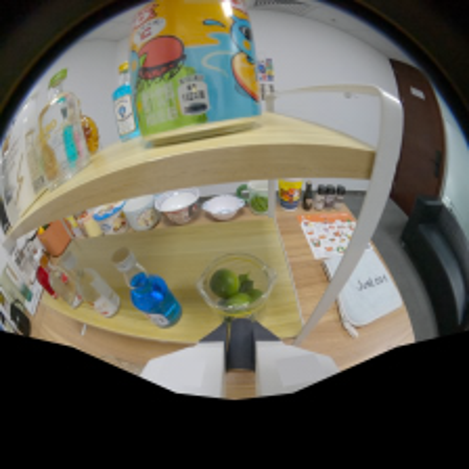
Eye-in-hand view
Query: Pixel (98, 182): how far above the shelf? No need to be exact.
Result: Its height is 17 cm.
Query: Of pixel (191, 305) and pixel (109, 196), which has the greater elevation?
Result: Pixel (109, 196) is higher.
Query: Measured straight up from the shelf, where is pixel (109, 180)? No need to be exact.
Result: It's 17 cm up.
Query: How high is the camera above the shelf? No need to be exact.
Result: It's 18 cm up.
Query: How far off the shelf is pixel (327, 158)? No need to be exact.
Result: It's 17 cm up.
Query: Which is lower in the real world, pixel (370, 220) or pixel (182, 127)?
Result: It's pixel (370, 220).
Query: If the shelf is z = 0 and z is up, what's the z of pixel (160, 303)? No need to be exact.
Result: It's 5 cm up.
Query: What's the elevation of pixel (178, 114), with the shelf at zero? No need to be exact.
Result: Its height is 18 cm.
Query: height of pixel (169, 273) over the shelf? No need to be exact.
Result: It's 0 cm up.
